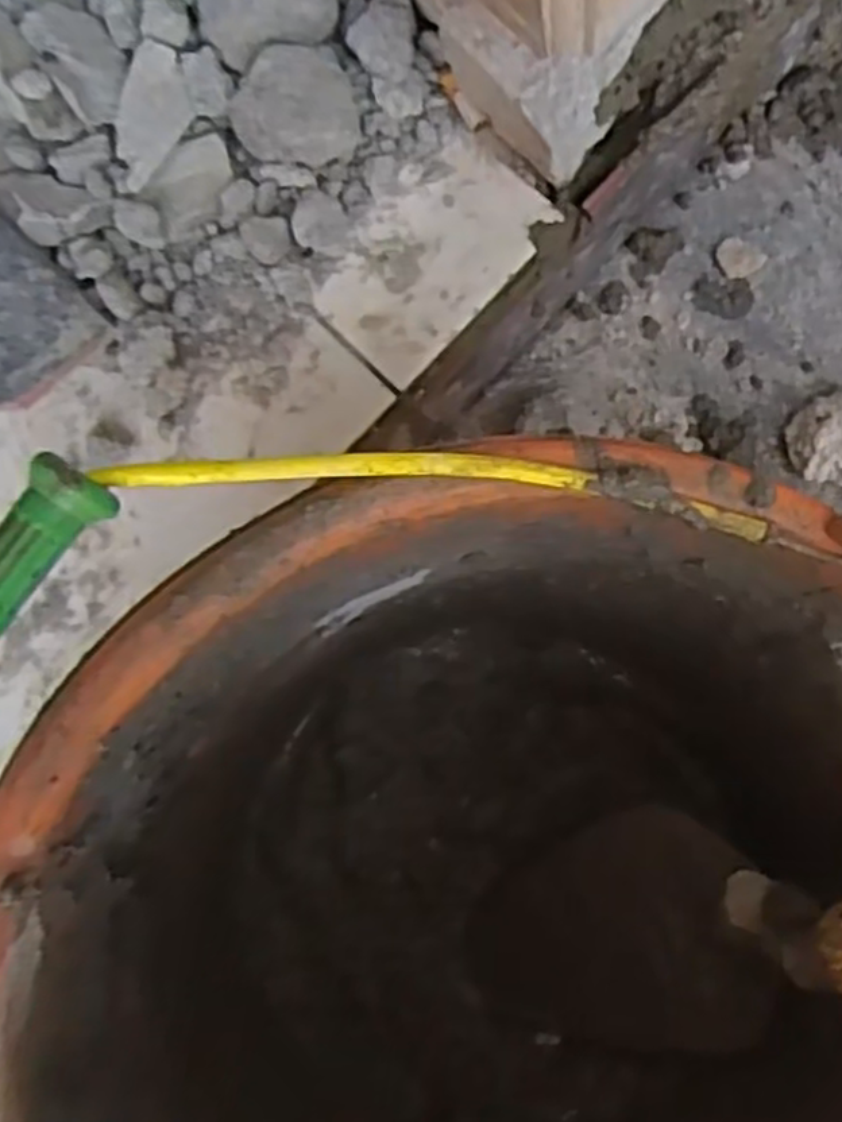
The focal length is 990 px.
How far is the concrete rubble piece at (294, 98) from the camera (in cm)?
35.5
